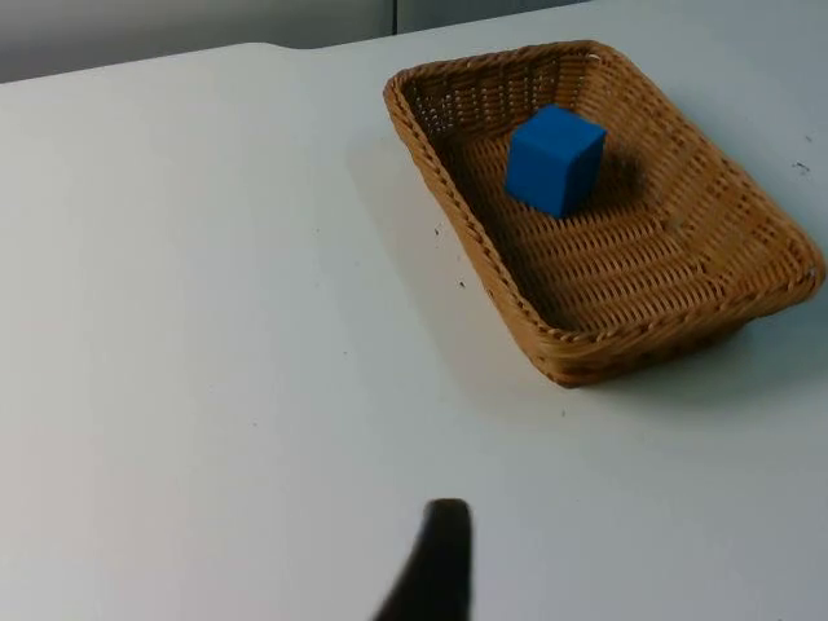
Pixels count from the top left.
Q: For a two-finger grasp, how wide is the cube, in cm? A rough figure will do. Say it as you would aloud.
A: Seven centimetres
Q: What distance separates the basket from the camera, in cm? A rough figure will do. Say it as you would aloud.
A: Forty-eight centimetres
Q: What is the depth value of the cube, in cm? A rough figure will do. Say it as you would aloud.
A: Fifty-four centimetres
